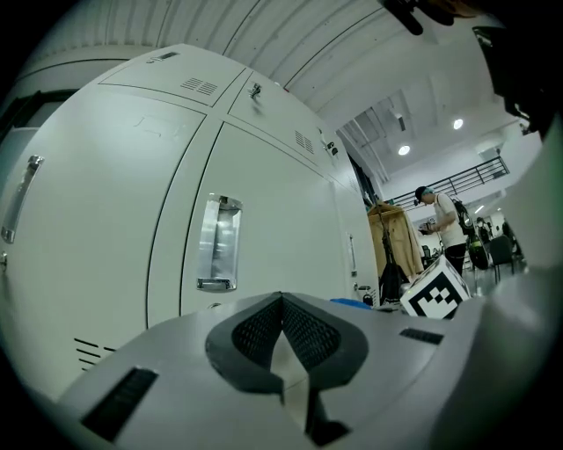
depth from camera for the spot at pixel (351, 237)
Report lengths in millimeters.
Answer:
333 millimeters
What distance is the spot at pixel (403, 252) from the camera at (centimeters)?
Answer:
101.2 centimeters
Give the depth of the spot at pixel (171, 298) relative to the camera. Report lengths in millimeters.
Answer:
92 millimeters
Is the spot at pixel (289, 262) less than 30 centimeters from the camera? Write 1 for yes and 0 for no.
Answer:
1
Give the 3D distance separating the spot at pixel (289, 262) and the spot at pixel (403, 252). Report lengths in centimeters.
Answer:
145.5 centimeters
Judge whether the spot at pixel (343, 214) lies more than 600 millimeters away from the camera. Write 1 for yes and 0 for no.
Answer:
0
